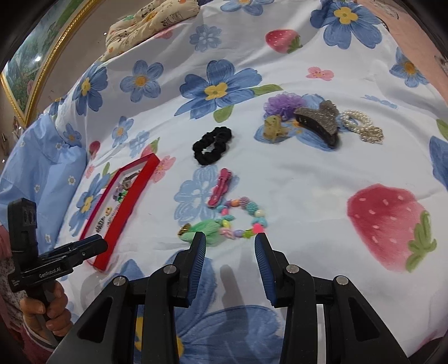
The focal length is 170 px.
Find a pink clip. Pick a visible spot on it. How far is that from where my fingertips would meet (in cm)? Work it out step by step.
Where the fingertips would meet: at (228, 239), depth ≈ 12.9 cm
Pink clip: at (219, 187), depth ≈ 24.2 cm
Forward = object depth - fingertip depth = 24.2 - 12.9 = 11.3 cm
Right of the fingertips ≈ -1.3 cm
Down from the fingertips ≈ -4.4 cm
Distance = sqrt(forward^2 + right^2 + down^2) = sqrt(11.3^2 + (-1.3)^2 + (-4.4)^2) = 12.2 cm
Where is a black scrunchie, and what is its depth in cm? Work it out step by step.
Position in the image: (212, 145)
Edges: (196, 160), (231, 129)
Size in pixels = sqrt((231 - 196)^2 + (160 - 129)^2) = 47 px
True size ≈ 8.3 cm
Depth = focal length * true size / size in pixels = 170 * 8.3 / 47 = 30.0 cm
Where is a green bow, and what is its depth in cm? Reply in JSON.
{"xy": [212, 229], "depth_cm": 19.3}
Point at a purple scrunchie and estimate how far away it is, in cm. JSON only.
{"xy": [282, 104], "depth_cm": 27.2}
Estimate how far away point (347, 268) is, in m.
0.108
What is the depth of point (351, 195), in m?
0.155
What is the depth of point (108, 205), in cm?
40.4
